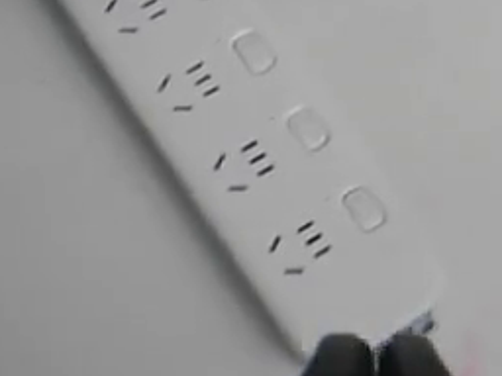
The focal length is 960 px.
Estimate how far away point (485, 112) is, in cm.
45.4
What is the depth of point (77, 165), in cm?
42.0
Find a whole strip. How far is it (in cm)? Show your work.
Location: (226, 98)
Edge pixels: (162, 152), (291, 67)
Size in pixels = sqrt((291 - 162)^2 + (152 - 67)^2) = 154 px
Physical size: about 6.8 cm
Depth = focal length * physical size / size in pixels = 960 * 6.8 / 154 = 42.4 cm
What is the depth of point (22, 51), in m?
0.431
